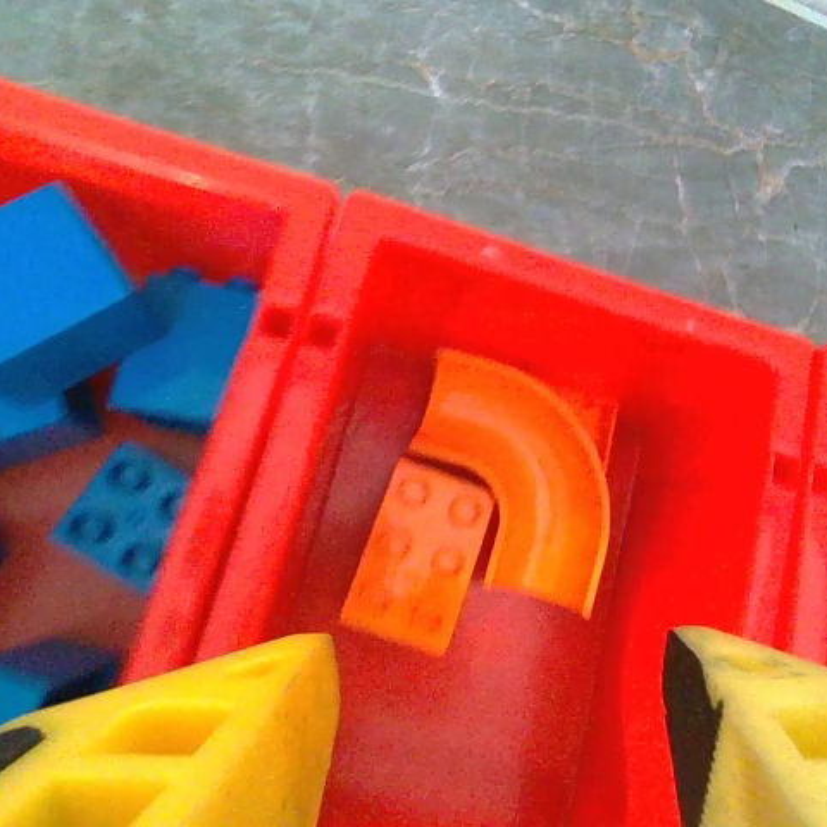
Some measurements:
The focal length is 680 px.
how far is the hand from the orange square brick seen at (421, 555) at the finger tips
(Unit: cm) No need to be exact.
~10 centimeters
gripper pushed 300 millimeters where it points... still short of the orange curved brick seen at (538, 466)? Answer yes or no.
no
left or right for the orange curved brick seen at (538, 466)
right
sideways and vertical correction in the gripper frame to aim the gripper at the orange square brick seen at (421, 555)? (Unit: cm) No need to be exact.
left: 2 centimeters, down: 5 centimeters
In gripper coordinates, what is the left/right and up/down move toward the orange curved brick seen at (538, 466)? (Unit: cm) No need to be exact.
right: 1 centimeter, down: 3 centimeters
